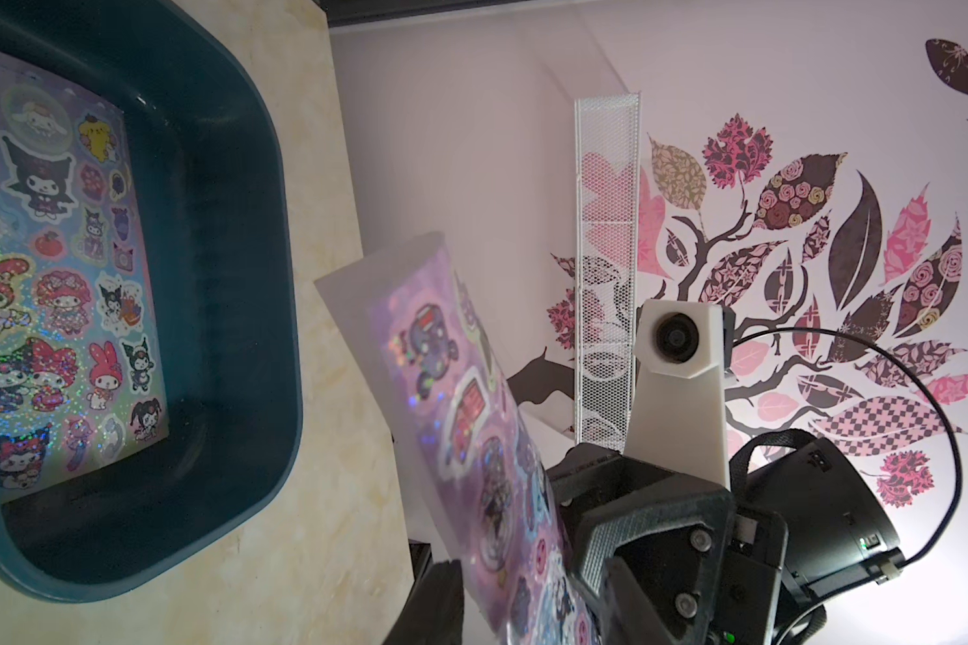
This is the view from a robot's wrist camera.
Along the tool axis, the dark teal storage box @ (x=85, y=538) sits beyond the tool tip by 8 cm.
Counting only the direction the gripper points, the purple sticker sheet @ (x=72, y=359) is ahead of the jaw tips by 12 cm.
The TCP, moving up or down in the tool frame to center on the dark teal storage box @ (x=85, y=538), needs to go 8 cm down.
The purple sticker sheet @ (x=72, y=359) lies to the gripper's left.
